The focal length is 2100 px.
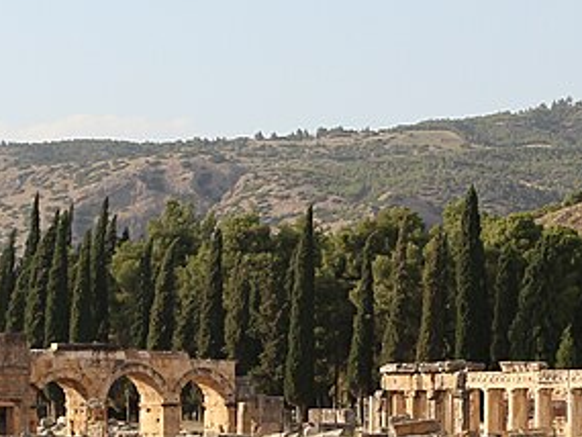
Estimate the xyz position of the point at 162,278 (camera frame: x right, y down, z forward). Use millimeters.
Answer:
(-4361, 2069, 72210)

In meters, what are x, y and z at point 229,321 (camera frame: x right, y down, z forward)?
(-1.99, 3.38, 69.03)

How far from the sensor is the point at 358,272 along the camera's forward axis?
74.2 metres

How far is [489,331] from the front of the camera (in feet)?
204

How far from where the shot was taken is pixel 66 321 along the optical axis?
73.3 m

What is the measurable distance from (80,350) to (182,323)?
14.5m

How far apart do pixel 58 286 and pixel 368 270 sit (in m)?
11.2

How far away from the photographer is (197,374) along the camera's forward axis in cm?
6062

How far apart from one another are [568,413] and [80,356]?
45.2ft

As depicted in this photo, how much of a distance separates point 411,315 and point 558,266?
17.2ft

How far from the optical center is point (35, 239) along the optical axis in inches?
3036

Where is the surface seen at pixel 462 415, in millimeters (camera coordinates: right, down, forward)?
(4699, 5410, 57277)

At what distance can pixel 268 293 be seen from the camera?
67.8 m

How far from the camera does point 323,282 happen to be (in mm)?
71687

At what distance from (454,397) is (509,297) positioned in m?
7.88

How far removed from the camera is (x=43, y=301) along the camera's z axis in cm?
7496

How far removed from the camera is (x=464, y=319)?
61.9 meters
